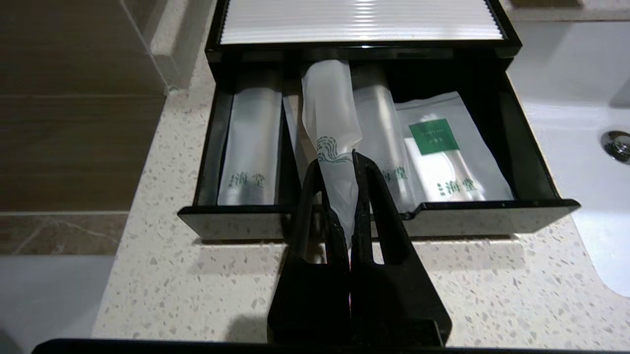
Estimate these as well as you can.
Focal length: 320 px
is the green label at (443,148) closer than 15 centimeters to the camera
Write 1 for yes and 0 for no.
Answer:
0
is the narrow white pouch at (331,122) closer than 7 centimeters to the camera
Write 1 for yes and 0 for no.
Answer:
0
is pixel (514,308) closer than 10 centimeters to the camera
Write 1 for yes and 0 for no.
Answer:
0
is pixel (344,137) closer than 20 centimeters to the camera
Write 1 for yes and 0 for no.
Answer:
1
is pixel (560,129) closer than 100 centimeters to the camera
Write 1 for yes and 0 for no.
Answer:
1
